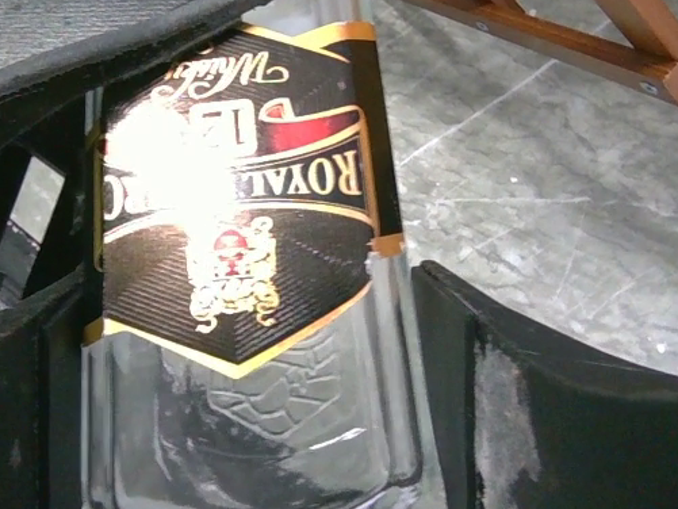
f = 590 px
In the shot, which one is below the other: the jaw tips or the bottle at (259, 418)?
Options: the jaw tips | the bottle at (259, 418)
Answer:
the bottle at (259, 418)
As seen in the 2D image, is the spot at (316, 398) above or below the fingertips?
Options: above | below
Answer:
below
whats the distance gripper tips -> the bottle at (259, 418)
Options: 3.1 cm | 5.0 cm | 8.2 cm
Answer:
5.0 cm
